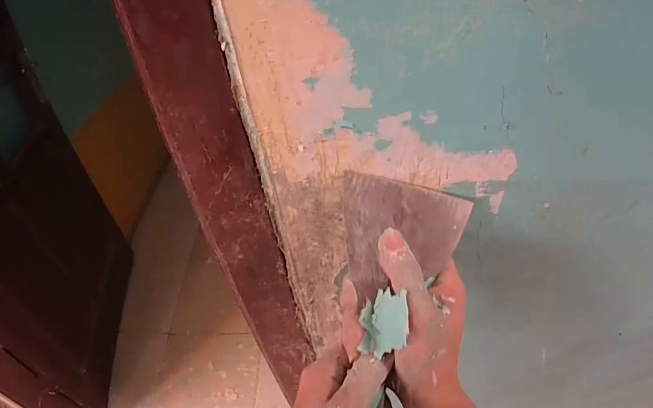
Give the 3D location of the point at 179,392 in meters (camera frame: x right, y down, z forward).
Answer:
(-0.521, 0.668, 1.226)

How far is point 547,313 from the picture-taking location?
382mm

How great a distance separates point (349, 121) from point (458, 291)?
138 mm

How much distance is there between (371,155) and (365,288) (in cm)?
9.0

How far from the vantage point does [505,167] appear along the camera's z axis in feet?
0.873

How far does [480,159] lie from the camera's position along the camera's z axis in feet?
0.858

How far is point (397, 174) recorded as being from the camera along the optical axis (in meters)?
0.269

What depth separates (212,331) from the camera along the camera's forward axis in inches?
54.70

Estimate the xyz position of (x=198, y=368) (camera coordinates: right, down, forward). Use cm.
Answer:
(-45.7, 59.0, 128.5)

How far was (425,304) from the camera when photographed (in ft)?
0.792

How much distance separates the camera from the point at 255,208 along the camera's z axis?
289 millimetres

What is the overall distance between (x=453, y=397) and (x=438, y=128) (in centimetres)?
18.4

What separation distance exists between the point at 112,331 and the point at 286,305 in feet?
4.526

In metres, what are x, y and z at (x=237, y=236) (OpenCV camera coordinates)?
(-0.070, 0.025, 0.308)

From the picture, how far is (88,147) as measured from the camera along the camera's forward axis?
78.01 inches

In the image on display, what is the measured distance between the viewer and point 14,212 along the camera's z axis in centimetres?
84.6

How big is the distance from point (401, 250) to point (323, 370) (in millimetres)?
99
